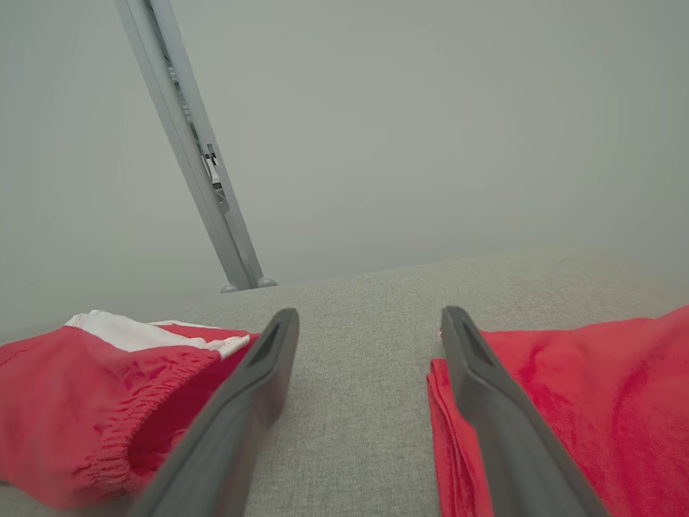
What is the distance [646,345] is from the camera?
0.186 meters

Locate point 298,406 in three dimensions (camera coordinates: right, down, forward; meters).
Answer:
(-0.030, 0.096, 0.225)

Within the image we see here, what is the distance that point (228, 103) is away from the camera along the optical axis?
2.116 ft

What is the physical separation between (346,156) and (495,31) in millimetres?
307

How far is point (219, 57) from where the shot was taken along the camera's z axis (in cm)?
62.4

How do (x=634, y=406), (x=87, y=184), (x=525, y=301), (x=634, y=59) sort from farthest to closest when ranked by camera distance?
1. (x=87, y=184)
2. (x=634, y=59)
3. (x=525, y=301)
4. (x=634, y=406)

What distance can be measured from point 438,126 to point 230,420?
639mm

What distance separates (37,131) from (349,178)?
57.7 cm

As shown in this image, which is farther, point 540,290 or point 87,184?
point 87,184

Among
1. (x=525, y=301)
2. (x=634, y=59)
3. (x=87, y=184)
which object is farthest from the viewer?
(x=87, y=184)

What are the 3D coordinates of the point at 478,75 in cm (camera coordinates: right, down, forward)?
(22.1, -30.1, 59.1)

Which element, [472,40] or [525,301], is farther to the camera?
[472,40]

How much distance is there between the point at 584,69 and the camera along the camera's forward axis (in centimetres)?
56.8

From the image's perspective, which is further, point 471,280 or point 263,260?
point 263,260

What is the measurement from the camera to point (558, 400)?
0.172 metres

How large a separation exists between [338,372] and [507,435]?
19.0cm

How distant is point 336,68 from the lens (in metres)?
0.611

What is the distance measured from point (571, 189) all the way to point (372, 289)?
498 millimetres

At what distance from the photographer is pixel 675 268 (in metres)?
0.659

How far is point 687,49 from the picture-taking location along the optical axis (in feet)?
1.759

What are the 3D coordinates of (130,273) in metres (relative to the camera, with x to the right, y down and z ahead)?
(-0.441, 0.031, 0.754)

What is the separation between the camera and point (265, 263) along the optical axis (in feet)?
2.410

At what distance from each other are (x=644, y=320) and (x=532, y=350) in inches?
3.24
